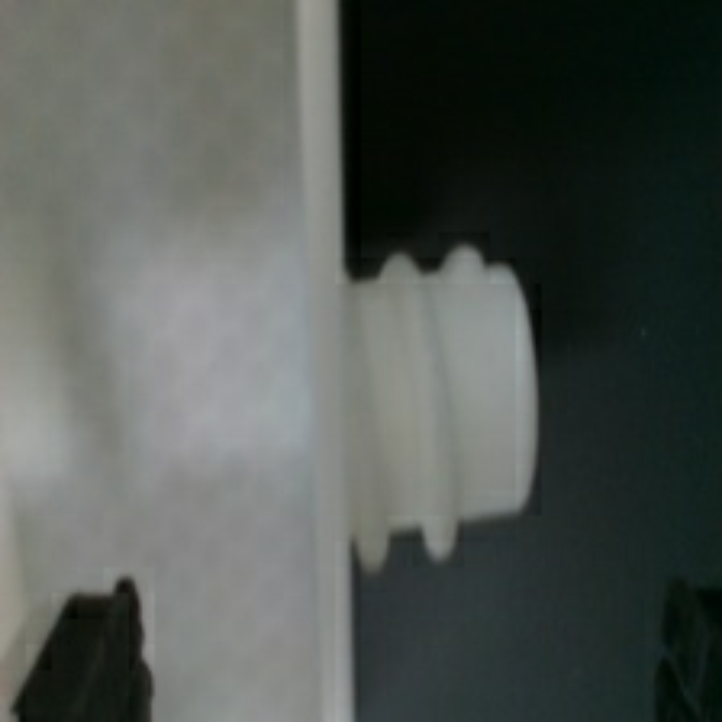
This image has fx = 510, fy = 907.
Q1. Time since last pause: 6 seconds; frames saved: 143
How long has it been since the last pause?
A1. It has been 6 seconds since the last pause.

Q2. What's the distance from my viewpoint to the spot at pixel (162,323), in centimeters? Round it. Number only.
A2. 10

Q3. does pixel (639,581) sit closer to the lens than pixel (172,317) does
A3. No.

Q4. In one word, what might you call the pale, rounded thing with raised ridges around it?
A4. Knob

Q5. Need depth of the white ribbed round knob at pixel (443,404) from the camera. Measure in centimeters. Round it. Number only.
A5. 7

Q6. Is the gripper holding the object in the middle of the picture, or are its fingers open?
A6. The fingers are open and apart, not holding it.

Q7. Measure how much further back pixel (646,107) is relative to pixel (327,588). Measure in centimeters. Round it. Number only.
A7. 4

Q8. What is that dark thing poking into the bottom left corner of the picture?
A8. It looks like one of the gripper's own fingers.

